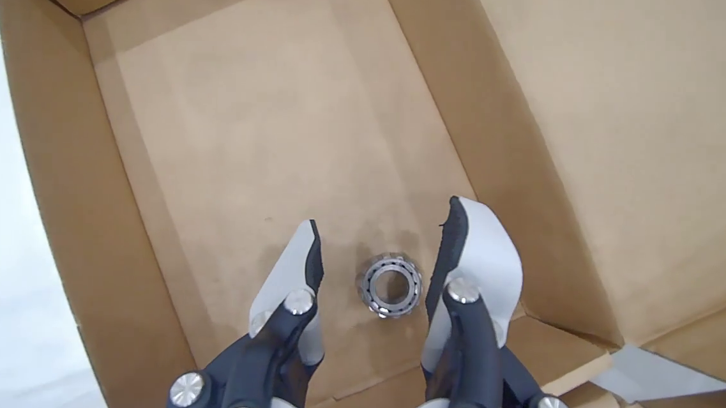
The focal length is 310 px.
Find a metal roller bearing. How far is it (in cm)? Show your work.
Pixel: (389, 283)
Edges: (389, 253), (389, 317)
Apparent size = 317 - 253 = 64 px
Actual size ≈ 3.6 cm
Distance from the camera = focal length × actual size / apparent size = 310 × 3.6 / 64 = 17.4 cm
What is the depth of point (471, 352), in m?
0.072
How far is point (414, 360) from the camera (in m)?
0.185
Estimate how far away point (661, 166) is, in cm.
11.8
